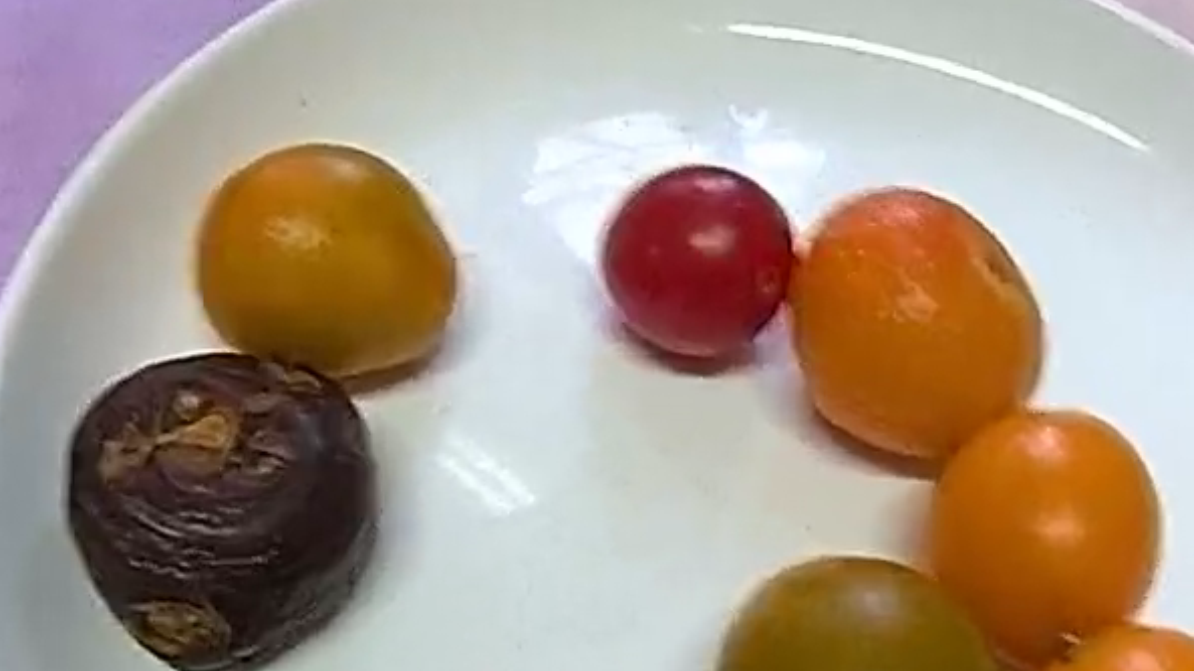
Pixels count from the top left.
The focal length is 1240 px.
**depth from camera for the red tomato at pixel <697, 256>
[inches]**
Roughly 7.5 in.

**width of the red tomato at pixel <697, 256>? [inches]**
Roughly 1.2 in.

